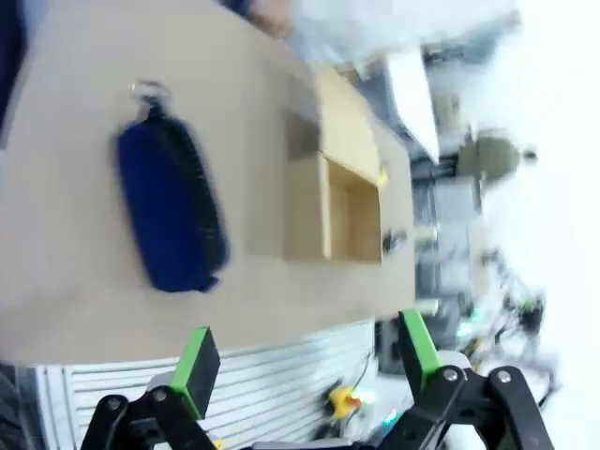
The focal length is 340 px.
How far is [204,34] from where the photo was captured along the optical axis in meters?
0.50

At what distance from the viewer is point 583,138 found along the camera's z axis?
282.7 centimetres

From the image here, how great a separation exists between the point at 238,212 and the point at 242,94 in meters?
0.21

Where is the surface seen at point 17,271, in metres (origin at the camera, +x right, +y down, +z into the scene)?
(-0.296, 0.043, 0.267)

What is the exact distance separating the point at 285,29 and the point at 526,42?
13.913ft

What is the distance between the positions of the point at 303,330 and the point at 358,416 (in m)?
0.56

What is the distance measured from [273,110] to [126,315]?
17.79 inches

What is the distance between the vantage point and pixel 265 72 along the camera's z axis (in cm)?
61.9

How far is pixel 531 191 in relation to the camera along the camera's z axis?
330.1 cm

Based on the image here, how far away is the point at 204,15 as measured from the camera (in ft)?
1.64

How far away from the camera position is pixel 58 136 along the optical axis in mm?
313

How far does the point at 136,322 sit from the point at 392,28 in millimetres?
798

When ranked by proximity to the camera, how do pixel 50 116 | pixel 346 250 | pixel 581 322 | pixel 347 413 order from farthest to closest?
1. pixel 581 322
2. pixel 347 413
3. pixel 346 250
4. pixel 50 116

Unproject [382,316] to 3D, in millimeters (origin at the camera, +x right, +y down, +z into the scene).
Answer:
(238, 248, 942)

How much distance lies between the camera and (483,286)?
8.775ft

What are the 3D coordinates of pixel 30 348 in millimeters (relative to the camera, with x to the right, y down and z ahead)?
(-287, 126, 265)

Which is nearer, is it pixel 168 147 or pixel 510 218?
pixel 168 147

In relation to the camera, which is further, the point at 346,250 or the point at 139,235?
the point at 346,250

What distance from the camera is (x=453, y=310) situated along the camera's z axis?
7.967 feet

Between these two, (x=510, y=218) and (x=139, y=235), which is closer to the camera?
(x=139, y=235)

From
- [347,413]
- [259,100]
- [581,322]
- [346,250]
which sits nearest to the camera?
[259,100]

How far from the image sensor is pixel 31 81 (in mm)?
279

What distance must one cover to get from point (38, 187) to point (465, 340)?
2741 mm
